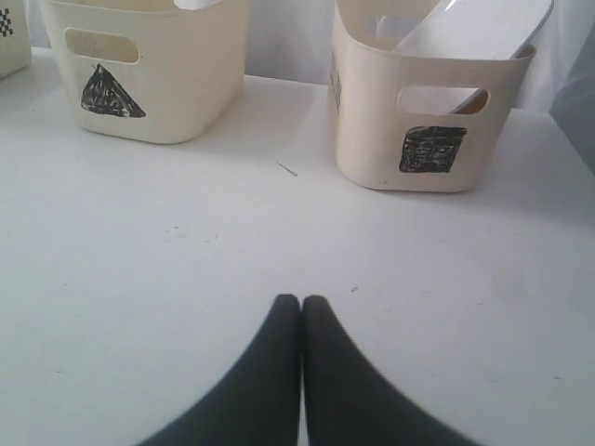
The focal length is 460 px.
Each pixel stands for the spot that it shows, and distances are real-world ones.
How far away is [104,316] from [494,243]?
33.0 cm

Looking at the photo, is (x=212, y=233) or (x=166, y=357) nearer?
(x=166, y=357)

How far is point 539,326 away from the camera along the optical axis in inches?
13.22

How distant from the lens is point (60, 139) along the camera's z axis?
1.711 ft

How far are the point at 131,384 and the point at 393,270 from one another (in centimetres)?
21.1

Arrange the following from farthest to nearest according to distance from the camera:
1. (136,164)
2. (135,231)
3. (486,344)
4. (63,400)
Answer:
(136,164)
(135,231)
(486,344)
(63,400)

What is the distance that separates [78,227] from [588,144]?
2.252ft

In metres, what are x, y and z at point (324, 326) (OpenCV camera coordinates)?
(0.006, 0.026, 0.097)

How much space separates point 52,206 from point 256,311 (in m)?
0.221

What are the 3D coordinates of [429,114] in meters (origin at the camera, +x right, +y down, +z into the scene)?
(0.119, -0.080, 0.409)

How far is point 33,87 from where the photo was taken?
25.22 inches

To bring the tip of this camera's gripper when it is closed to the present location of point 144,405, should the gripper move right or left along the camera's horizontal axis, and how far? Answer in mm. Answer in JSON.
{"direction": "left", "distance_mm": 87}

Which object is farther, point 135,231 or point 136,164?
point 136,164

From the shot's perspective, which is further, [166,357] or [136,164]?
[136,164]

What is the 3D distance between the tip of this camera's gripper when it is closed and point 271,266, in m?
0.252

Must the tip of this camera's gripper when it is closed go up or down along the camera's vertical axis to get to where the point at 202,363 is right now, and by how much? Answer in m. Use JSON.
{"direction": "down", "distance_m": 0.068}

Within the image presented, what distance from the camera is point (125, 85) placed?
478mm

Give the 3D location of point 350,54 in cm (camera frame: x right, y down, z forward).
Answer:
(4.8, -13.4, 41.0)

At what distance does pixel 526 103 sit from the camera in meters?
0.728

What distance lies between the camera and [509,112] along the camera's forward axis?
42.0 cm

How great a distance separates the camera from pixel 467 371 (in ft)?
0.987

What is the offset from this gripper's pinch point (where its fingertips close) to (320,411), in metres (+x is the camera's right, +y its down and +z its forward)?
(0.004, -0.002, -0.054)

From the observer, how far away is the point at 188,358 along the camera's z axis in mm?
292

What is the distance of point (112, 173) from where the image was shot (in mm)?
471

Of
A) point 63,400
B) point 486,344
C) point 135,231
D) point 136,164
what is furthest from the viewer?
point 136,164

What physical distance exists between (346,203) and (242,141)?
6.58 inches

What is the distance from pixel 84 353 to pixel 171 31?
0.975ft
